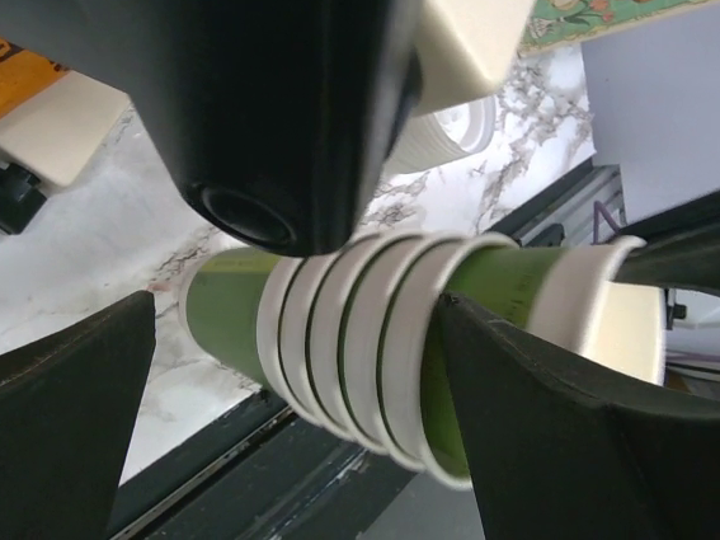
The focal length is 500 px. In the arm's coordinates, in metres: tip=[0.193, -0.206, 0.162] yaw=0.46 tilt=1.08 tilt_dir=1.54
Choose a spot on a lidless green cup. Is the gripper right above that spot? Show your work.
Lidless green cup: pixel (225, 289)
Spot straight below the gripper: (118, 280)
Error right in the image ≈ 0.030 m
Error up in the image ≈ -0.003 m
Image right, in the arm's axes = (cos(yaw), sin(yaw)) = (cos(0.46), sin(0.46)) = (0.896, 0.444)
Image up, in the arm's axes = (-sin(yaw), cos(yaw)) = (-0.444, 0.896)
Move = error right × image right + error up × image up = 0.030 × (0.896, 0.444) + (-0.003) × (-0.444, 0.896) = (0.028, 0.011) m
New position = tip + move = (0.193, -0.206) + (0.028, 0.011) = (0.221, -0.195) m
Distance to move = √(0.028² + 0.011²) = 0.030 m
Lined up (within 0.02 m)? 0.030 ≥ 0.02, so no
